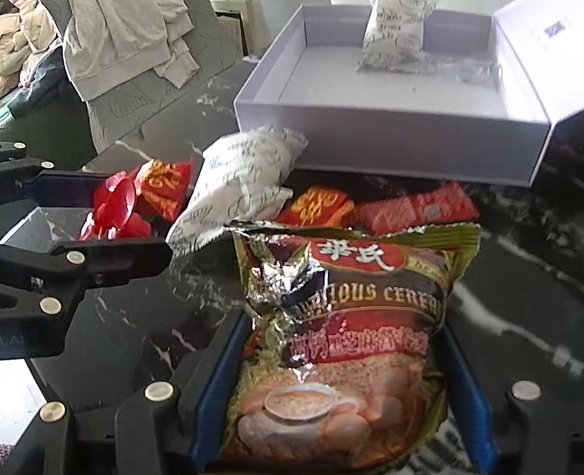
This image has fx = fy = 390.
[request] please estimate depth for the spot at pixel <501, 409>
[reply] 2.7 in
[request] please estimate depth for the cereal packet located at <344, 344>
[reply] 3.6 in
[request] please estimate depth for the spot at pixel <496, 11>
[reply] 13.9 in
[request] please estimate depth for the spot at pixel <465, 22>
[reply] 13.6 in
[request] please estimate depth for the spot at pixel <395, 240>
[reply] 4.6 in
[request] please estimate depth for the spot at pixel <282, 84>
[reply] 14.0 in
